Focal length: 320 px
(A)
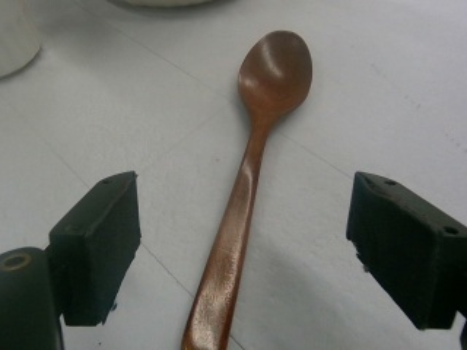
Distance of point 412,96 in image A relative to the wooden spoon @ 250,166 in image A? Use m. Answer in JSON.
{"estimate_m": 0.12}
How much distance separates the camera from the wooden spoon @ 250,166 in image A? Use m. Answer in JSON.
{"estimate_m": 0.15}
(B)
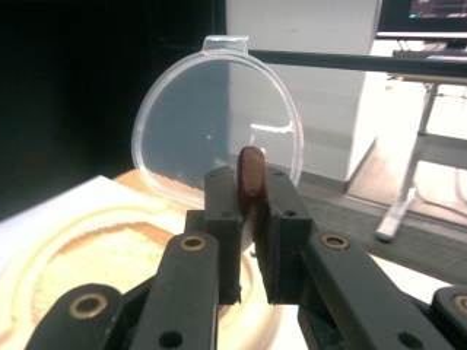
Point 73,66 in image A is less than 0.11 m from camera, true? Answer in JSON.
{"estimate": false}
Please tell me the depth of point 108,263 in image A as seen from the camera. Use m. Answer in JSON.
{"estimate_m": 0.07}
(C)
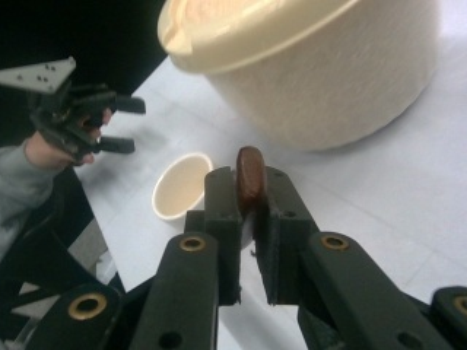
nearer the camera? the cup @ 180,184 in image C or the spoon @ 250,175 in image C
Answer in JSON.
{"estimate": "spoon"}
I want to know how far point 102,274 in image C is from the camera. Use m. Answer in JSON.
{"estimate_m": 1.02}
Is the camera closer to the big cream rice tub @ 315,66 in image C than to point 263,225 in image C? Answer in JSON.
{"estimate": false}
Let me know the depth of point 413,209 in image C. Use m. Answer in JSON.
{"estimate_m": 0.22}
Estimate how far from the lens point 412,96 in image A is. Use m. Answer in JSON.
{"estimate_m": 0.20}
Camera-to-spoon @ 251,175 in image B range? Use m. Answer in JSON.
{"estimate_m": 0.09}
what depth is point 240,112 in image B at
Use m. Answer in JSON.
{"estimate_m": 0.25}
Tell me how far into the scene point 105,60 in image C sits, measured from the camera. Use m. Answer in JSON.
{"estimate_m": 1.18}
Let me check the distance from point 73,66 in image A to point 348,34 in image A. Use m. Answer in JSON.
{"estimate_m": 0.19}
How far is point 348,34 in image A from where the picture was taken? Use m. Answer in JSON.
{"estimate_m": 0.23}
